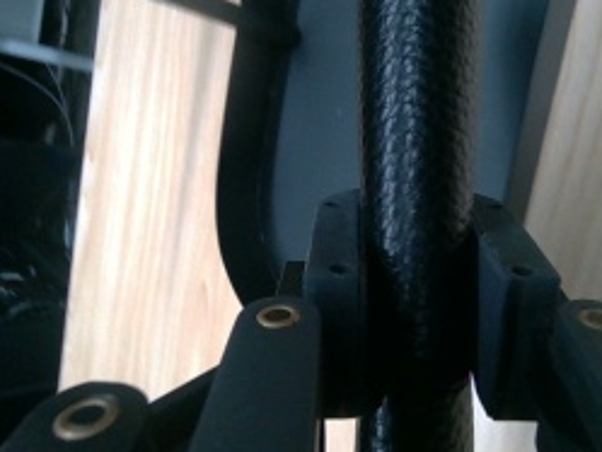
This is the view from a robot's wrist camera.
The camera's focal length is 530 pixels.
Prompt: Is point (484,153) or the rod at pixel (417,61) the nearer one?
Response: the rod at pixel (417,61)

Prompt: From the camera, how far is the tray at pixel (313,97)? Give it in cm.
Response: 27.1 cm

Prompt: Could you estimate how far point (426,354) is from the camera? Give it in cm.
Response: 8.7 cm

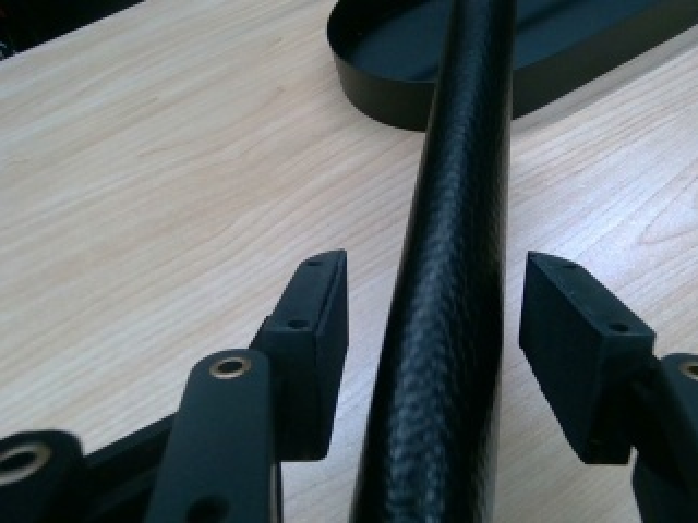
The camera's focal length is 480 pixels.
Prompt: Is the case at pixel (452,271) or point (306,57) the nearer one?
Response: the case at pixel (452,271)

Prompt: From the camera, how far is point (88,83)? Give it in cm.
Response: 37.5 cm

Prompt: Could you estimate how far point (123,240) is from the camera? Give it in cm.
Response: 25.8 cm

